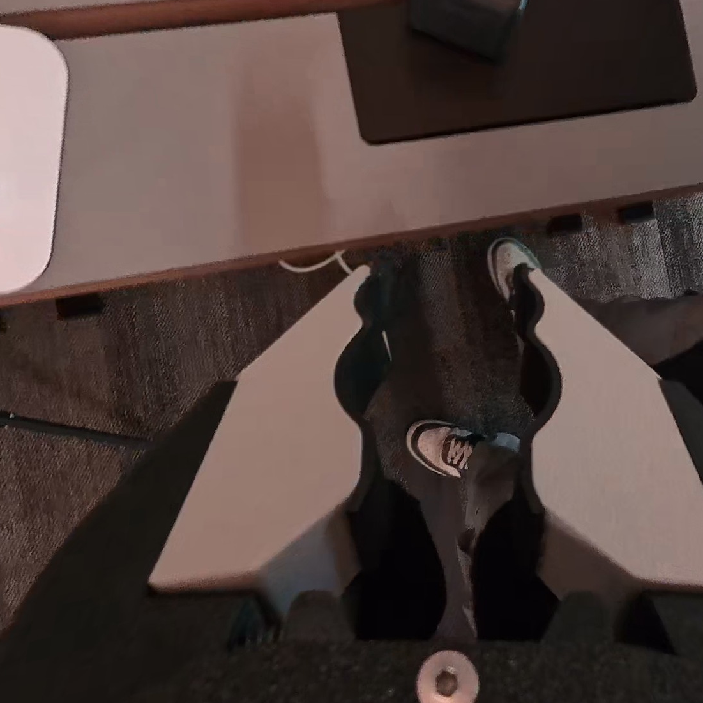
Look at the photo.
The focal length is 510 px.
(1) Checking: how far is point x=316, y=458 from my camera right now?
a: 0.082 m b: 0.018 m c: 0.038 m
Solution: a: 0.082 m
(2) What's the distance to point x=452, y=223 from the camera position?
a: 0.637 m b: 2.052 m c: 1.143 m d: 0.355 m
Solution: d: 0.355 m
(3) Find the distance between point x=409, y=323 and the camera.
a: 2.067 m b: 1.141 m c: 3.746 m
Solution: b: 1.141 m
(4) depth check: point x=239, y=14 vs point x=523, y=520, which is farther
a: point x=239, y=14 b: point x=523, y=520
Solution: a: point x=239, y=14
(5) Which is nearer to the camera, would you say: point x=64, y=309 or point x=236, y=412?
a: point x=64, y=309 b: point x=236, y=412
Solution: b: point x=236, y=412
